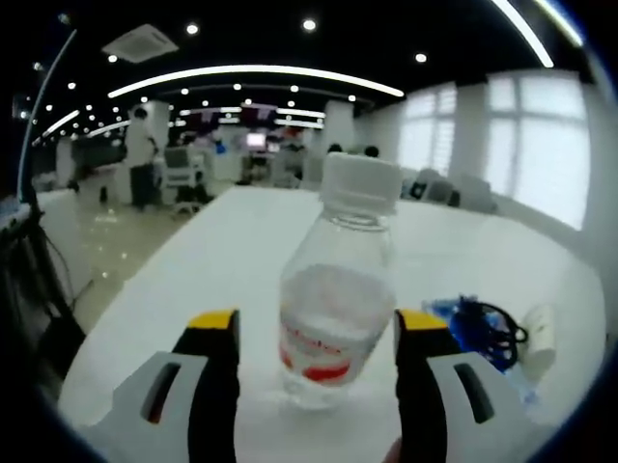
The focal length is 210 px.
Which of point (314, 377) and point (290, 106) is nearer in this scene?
point (314, 377)

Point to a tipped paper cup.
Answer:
[541, 333]

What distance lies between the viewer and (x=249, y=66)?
10.133 feet

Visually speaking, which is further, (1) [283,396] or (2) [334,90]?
(2) [334,90]

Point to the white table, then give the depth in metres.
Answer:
(241,251), 0.346 metres

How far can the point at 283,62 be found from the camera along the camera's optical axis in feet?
10.534

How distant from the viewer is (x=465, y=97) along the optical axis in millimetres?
2118

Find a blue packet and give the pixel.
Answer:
(462, 323)

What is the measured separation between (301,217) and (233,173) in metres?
4.419

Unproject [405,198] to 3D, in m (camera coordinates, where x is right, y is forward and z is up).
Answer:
(1.218, 2.589, 0.396)

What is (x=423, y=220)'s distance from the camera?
2.292 ft

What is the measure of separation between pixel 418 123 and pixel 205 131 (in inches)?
158.64

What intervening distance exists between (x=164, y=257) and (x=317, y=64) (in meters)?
4.595

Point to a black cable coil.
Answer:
(494, 333)

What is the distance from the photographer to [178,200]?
2506mm

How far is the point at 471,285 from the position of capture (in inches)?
11.75

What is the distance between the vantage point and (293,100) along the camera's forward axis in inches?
198.22

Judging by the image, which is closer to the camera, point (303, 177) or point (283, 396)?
point (283, 396)

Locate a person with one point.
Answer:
(140, 154)

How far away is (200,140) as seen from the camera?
278.7cm

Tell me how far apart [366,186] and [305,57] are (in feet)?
14.697

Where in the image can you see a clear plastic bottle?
[332, 318]

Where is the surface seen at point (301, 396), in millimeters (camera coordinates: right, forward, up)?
(-11, 125, -138)
